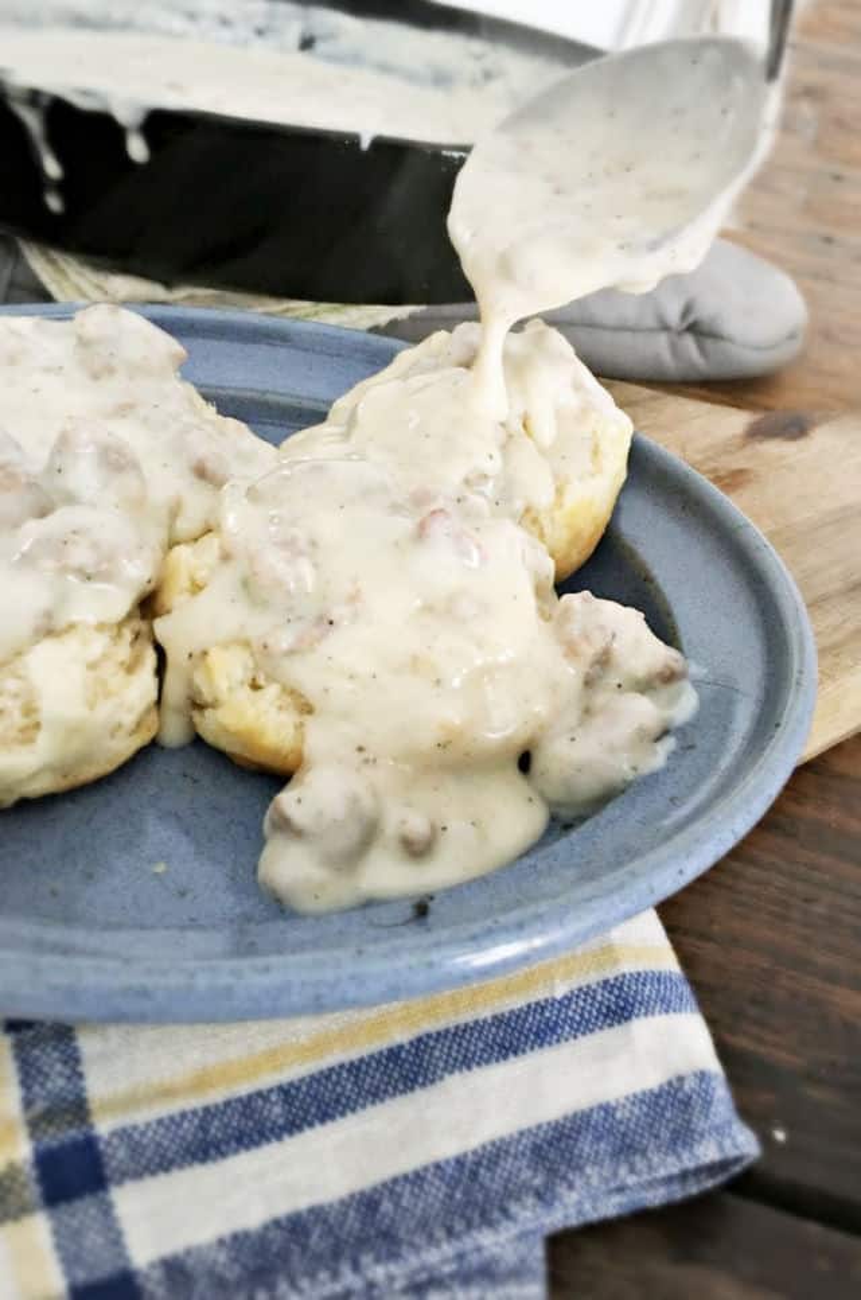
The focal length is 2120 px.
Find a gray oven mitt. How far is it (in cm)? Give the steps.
Pixel: (673, 325)
Edge pixels: (386, 333), (806, 316)
Apparent size = √((806 - 386)² + (333 - 316)²) = 420 px
Real size ≈ 14.1 cm
Distance from the camera = focal length · real size / apparent size = 2120 · 14.1 / 420 = 71.2 cm
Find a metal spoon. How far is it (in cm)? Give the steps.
Pixel: (610, 176)
Edge pixels: (470, 279), (760, 63)
Apparent size = √((760 - 470)² + (279 - 63)²) = 362 px
Real size ≈ 9.3 cm
Distance from the camera = focal length · real size / apparent size = 2120 · 9.3 / 362 = 54.5 cm
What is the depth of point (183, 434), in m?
0.52
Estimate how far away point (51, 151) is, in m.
0.63
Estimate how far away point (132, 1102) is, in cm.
42.3
